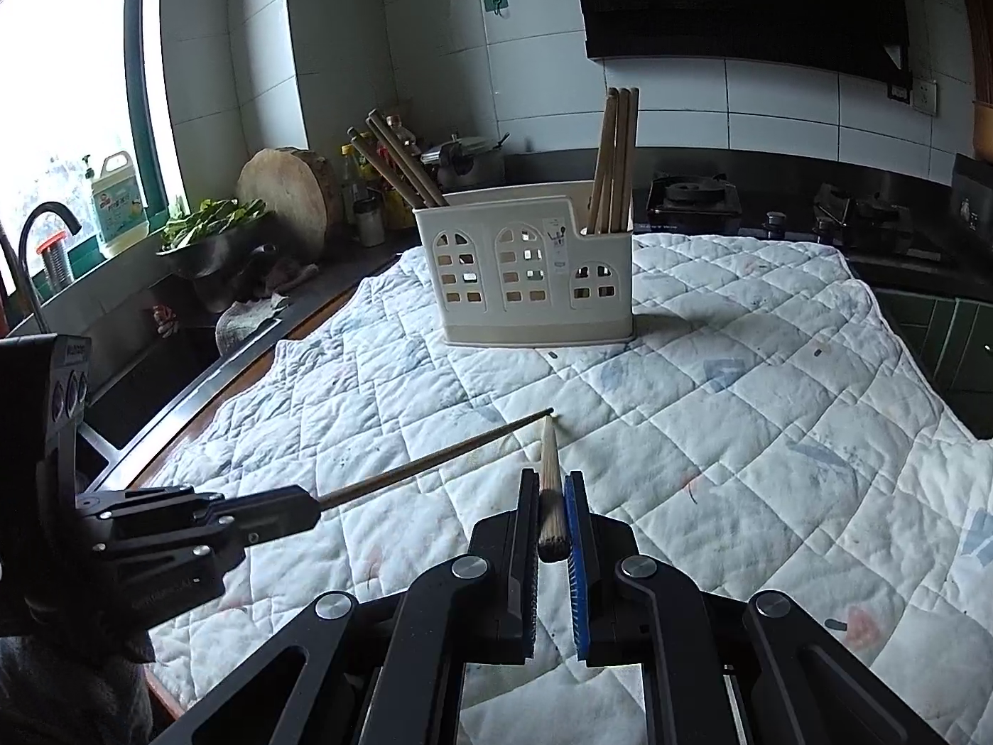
Looking at the cream plastic utensil holder at (517, 273), how wide is it?
Answer: Maybe 18.2 centimeters.
Please determine how far apart the pressure cooker at (462, 161) and the white quilted cloth at (766, 437) are.
Answer: I'd say 93.9 centimeters.
Order the white quilted cloth at (766, 437) and the cream plastic utensil holder at (517, 273) by distance to the camera: which is closest?
Answer: The white quilted cloth is closer to the camera.
Tell me how far into the scene the pressure cooker at (462, 161) sits, measured from the camera.
Answer: Roughly 94.8 centimeters.
